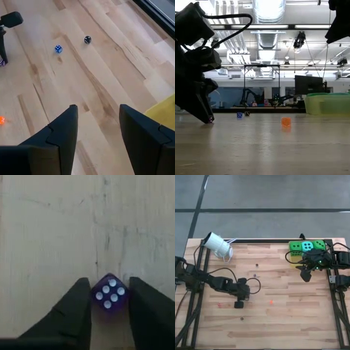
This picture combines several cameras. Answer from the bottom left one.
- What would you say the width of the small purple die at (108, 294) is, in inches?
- Approximately 0.6 in.
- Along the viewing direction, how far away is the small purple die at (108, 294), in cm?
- Approximately 10.1 cm.
